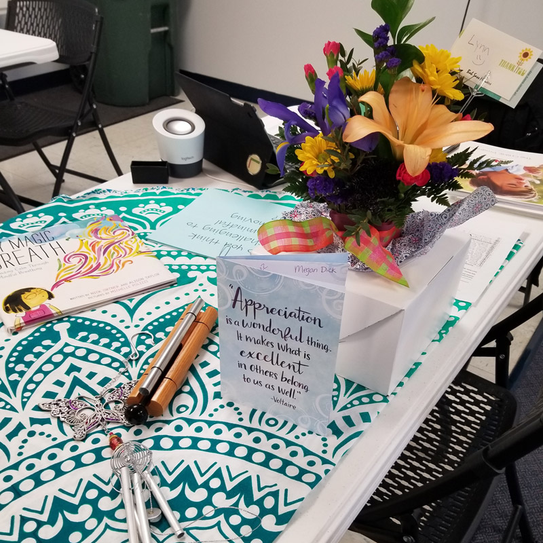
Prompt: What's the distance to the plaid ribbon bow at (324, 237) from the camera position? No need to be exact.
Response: 94 cm

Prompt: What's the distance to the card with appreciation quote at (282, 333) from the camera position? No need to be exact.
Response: 84 cm

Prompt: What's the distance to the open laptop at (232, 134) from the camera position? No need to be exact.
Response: 138 cm

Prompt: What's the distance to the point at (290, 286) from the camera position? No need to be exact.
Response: 81 cm

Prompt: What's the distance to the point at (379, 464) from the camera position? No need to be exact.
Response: 85 cm

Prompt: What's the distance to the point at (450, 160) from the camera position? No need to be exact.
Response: 91 cm

